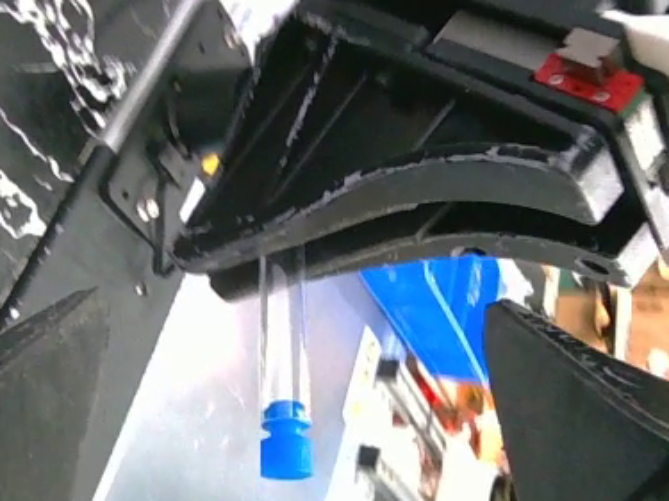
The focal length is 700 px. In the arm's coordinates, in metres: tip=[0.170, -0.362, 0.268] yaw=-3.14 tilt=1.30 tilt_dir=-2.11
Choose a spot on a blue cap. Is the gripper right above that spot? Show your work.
Blue cap: at (286, 450)
Spot straight below the gripper: left of the image
Gap right in the image ≈ 0.014 m
Gap up in the image ≈ -0.034 m
Image right, in the arm's axes = (cos(yaw), sin(yaw)) = (cos(-3.14), sin(-3.14)) = (-1.000, -0.002)
Image up, in the arm's axes = (-sin(yaw), cos(yaw)) = (0.002, -1.000)
Move = gap right × image right + gap up × image up = 0.014 × (-1.000, -0.002) + (-0.034) × (0.002, -1.000) = (-0.014, 0.034) m
Goal = tip + move = (0.170, -0.362) + (-0.014, 0.034) = (0.156, -0.328) m
Distance to move = √((-0.014)² + 0.034²) = 0.037 m
Lined up (within 0.02 m)? 0.037 ≥ 0.02, so no
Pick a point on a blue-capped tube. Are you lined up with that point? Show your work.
Blue-capped tube: at (286, 378)
Spot straight below the gripper: left of the image
Gap right in the image ≈ 0.021 m
Gap up in the image ≈ -0.018 m
Image right, in the arm's axes = (cos(yaw), sin(yaw)) = (cos(-3.14), sin(-3.14)) = (-1.000, -0.002)
Image up, in the arm's axes = (-sin(yaw), cos(yaw)) = (0.002, -1.000)
Move = gap right × image right + gap up × image up = 0.021 × (-1.000, -0.002) + (-0.018) × (0.002, -1.000) = (-0.021, 0.018) m
Goal = tip + move = (0.170, -0.362) + (-0.021, 0.018) = (0.149, -0.344) m
Distance to move = √((-0.021)² + 0.018²) = 0.028 m
Lined up (within 0.02 m)? 0.028 ≥ 0.02, so no
